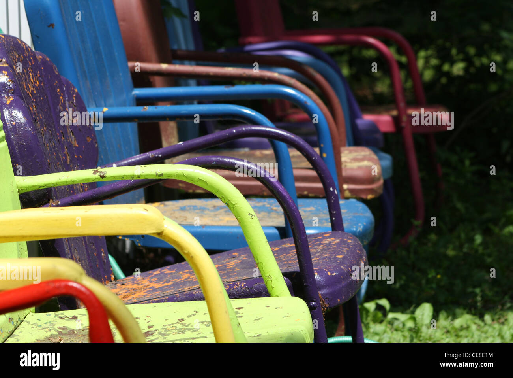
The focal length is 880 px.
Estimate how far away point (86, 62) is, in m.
1.684
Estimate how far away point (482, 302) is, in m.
2.017
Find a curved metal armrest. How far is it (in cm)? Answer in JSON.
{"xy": [189, 177], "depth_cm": 118.1}
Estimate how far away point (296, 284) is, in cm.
131.6
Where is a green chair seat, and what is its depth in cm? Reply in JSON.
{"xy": [180, 322], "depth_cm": 121.8}
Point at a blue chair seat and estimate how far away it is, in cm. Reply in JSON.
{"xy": [267, 214], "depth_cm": 168.2}
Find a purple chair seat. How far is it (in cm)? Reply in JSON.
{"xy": [242, 273], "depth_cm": 137.8}
